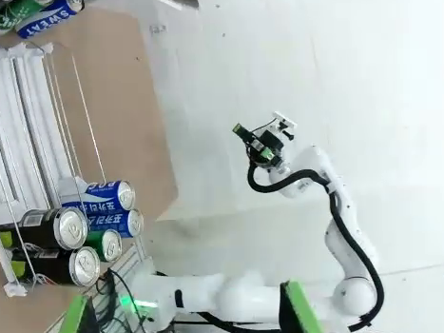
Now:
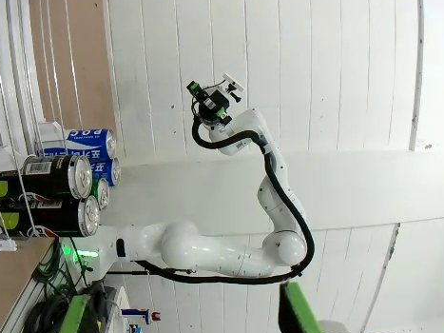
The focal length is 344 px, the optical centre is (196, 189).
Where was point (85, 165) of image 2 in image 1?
[77, 216]
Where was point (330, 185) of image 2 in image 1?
[420, 219]
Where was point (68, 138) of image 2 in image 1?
[87, 191]
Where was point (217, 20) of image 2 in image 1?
[282, 58]
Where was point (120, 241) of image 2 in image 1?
[178, 292]
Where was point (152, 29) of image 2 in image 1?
[220, 76]
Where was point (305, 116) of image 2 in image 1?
[387, 147]
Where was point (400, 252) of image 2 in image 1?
out of view
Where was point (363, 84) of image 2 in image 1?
[442, 104]
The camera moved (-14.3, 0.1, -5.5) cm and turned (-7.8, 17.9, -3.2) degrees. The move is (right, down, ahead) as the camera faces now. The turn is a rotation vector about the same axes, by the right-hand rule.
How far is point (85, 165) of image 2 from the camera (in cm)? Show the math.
Same point in image 1: (77, 216)
Lens distortion: too large to triangulate
Depth by eye ≈ 41.4 cm
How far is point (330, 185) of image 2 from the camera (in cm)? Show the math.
Same point in image 1: (420, 219)
Lens distortion: too large to triangulate
Depth by eye ≈ 212.2 cm
